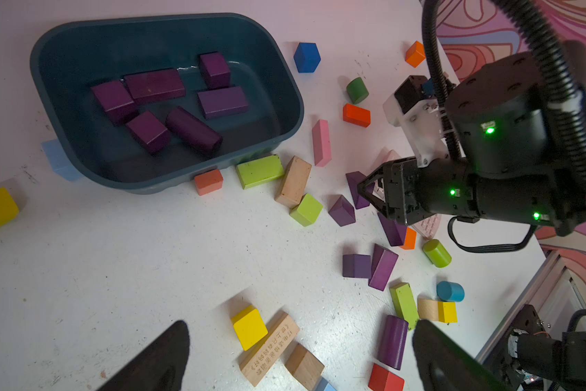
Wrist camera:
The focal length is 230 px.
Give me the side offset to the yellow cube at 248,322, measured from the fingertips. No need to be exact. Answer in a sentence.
Lining my fingers up with the yellow cube at 248,322 takes a sideways move of 0.06 meters to the left.

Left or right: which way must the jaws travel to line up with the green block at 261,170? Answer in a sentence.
Aligning the TCP with the green block at 261,170 requires a shift to the left.

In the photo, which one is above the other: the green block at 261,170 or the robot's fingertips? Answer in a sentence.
The green block at 261,170 appears above the robot's fingertips in the photo.

